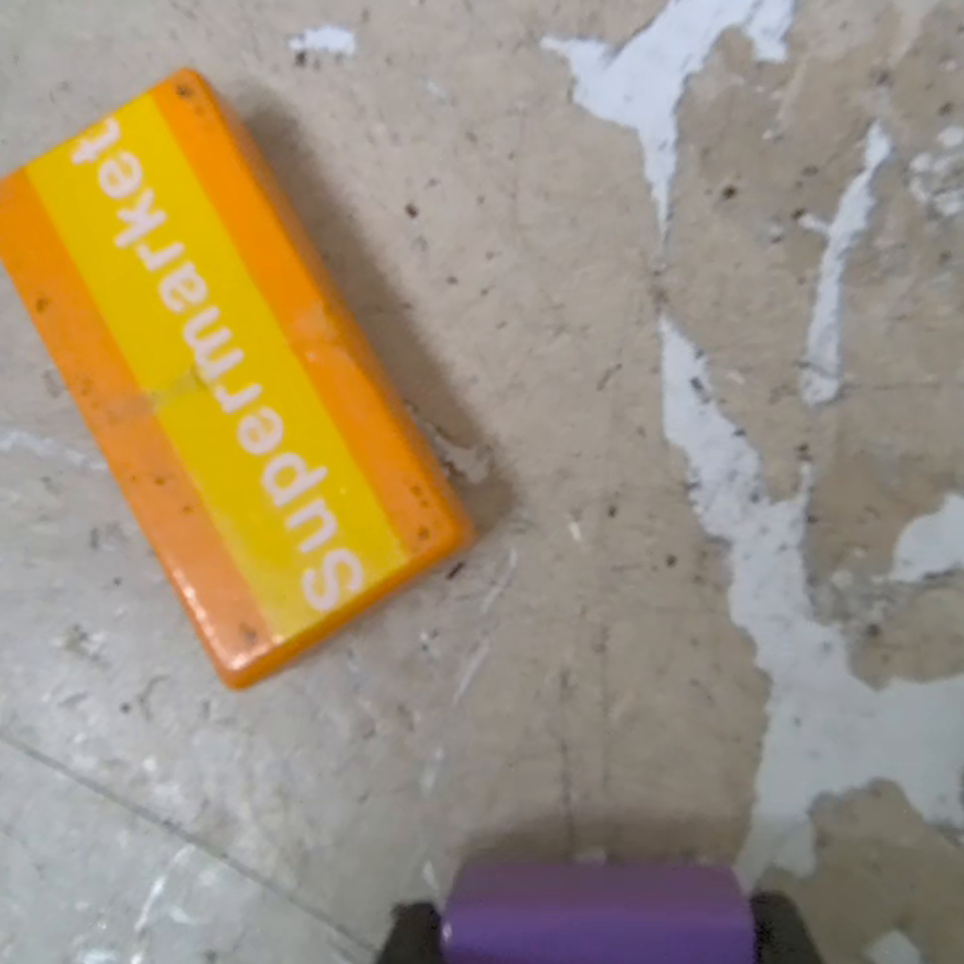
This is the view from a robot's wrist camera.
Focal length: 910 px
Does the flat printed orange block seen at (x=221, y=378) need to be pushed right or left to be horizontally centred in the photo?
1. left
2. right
2
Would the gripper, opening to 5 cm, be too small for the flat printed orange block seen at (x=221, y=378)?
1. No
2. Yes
1
